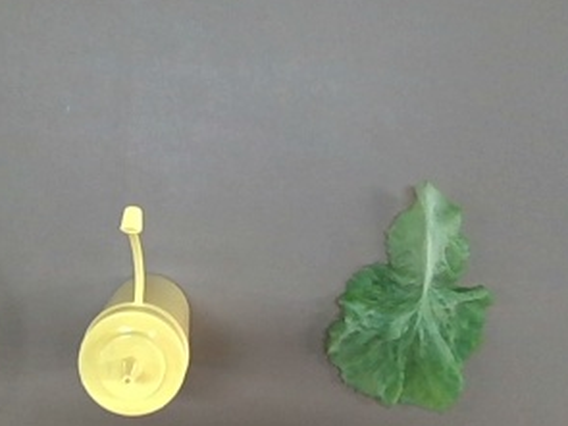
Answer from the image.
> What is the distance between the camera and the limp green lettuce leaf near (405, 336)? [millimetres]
566
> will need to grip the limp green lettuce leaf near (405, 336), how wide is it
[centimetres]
10.7
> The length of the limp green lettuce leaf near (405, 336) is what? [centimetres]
16.2
